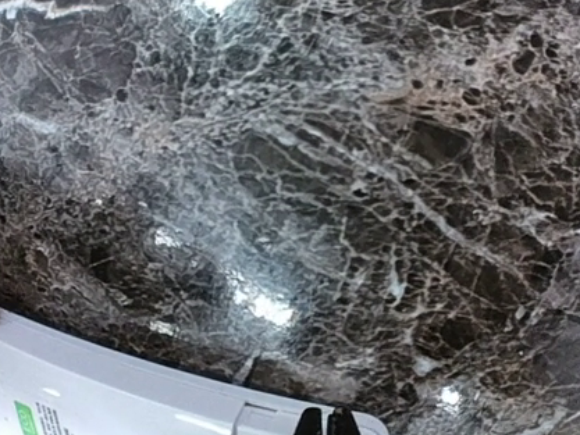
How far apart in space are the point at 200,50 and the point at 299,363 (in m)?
0.08

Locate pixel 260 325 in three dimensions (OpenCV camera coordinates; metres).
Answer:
(-0.007, 0.027, 0.116)

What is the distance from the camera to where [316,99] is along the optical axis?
4.00 inches

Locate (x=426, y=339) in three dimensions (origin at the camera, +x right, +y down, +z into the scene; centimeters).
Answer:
(3.2, 2.9, 10.6)

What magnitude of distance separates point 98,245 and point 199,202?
3.4cm

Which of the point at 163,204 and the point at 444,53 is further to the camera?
the point at 163,204

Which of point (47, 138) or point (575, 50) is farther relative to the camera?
point (47, 138)

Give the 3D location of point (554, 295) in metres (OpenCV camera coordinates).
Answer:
(0.060, 0.019, 0.097)

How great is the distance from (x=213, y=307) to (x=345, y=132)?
54mm

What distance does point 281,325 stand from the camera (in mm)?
114

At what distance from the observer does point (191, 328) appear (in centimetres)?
12.1

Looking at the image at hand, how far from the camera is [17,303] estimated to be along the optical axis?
0.446ft

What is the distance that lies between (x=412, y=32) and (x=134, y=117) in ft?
0.23

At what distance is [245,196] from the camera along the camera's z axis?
11.0cm

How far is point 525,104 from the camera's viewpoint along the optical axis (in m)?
0.09

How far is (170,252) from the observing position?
4.63 inches

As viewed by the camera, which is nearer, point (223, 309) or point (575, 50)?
point (575, 50)

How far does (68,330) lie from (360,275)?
0.09 metres

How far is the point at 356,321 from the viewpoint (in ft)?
0.36

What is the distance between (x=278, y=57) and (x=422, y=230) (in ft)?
0.16

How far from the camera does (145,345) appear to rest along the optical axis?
4.94 inches
